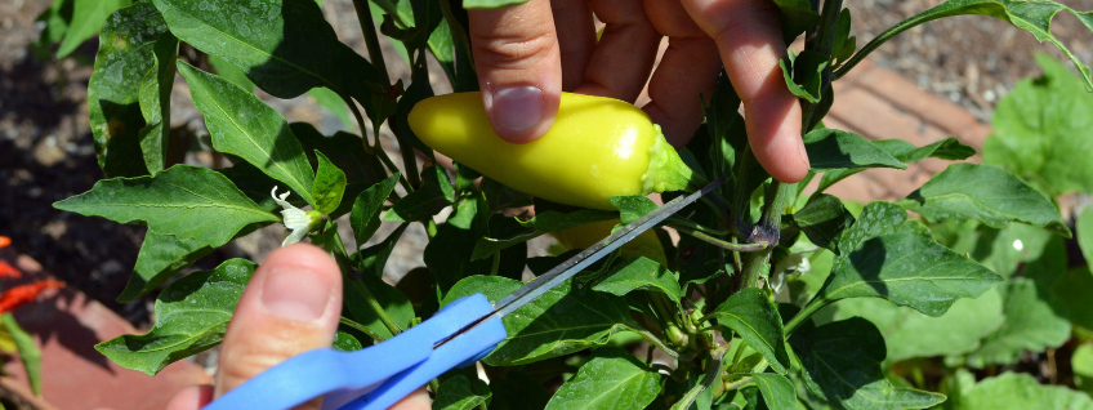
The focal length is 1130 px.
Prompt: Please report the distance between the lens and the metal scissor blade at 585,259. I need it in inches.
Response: 11.8 in

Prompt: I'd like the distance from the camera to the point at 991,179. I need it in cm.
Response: 36.0 cm

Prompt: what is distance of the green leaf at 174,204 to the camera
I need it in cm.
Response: 29.2 cm

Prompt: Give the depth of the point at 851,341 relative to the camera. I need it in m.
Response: 0.339 m

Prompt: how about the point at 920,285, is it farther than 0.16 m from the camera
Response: yes

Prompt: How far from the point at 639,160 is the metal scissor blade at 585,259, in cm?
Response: 3.1 cm

